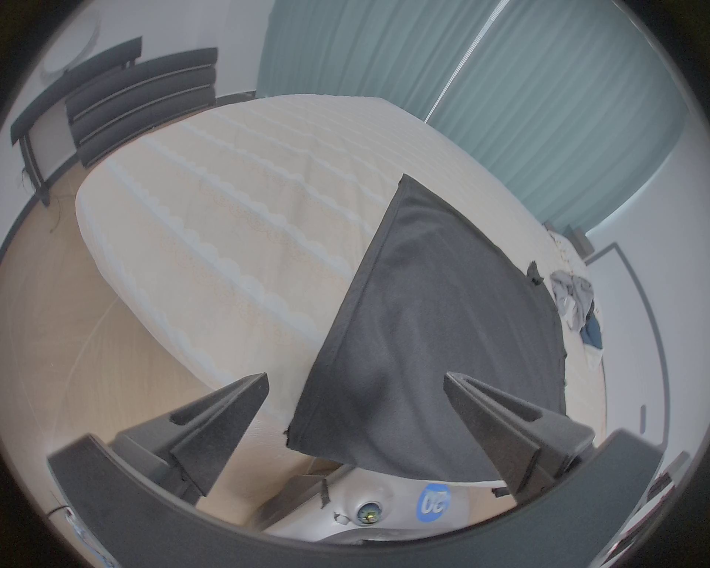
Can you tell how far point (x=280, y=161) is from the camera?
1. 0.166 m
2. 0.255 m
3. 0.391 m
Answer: 2. 0.255 m
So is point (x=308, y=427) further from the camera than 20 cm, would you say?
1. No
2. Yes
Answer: 1. No
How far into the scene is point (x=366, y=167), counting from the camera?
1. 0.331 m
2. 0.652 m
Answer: 1. 0.331 m
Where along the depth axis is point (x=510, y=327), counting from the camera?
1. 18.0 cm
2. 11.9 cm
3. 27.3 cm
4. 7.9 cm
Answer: 3. 27.3 cm
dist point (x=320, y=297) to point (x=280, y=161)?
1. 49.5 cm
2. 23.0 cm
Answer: 2. 23.0 cm
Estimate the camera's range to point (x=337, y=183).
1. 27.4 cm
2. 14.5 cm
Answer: 1. 27.4 cm
